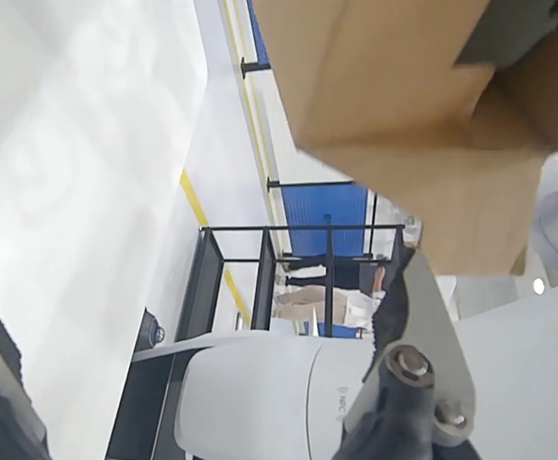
pixel (x=243, y=74) behind pixel (x=406, y=16) (depth) = 338 cm
pixel (x=192, y=70) behind pixel (x=70, y=210) (depth) = 30 cm
pixel (x=514, y=266) behind pixel (x=428, y=440) (depth) = 8 cm
sensor-to-pixel (x=292, y=165) distance = 402 cm
pixel (x=243, y=74)–pixel (x=192, y=70) distance = 310 cm
straight-line distance pixel (x=406, y=16) to pixel (x=292, y=165) = 397 cm
